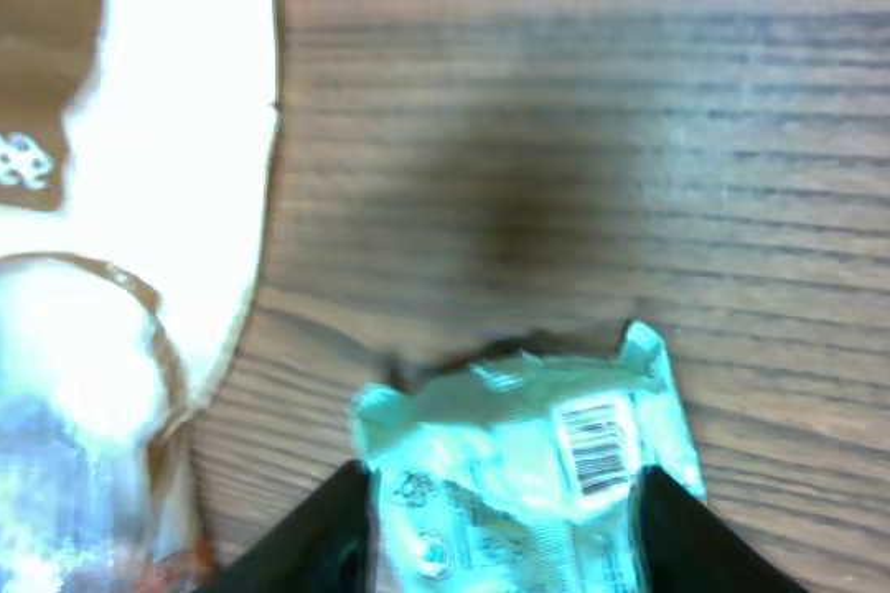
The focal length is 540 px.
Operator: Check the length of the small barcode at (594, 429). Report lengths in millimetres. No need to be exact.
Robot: 16
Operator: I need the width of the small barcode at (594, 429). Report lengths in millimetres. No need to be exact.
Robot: 11
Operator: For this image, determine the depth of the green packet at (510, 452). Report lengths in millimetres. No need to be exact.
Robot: 106
